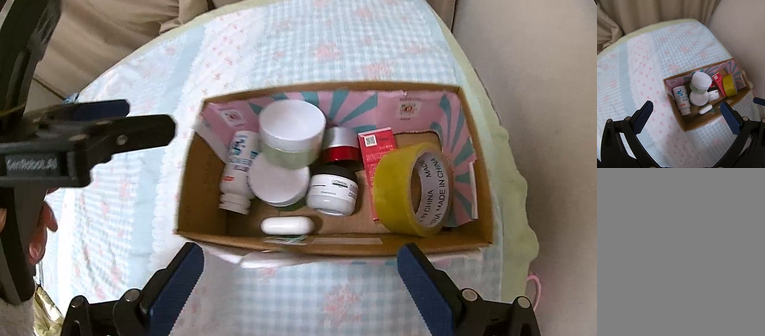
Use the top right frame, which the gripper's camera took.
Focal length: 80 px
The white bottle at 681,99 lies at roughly 26.8 centimetres from the camera.
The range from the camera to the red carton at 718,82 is 30.1 centimetres.
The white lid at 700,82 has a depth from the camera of 24.1 centimetres.
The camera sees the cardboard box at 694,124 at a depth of 22.3 centimetres.
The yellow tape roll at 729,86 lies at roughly 26.0 centimetres from the camera.
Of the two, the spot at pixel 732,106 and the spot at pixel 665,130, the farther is the spot at pixel 665,130.
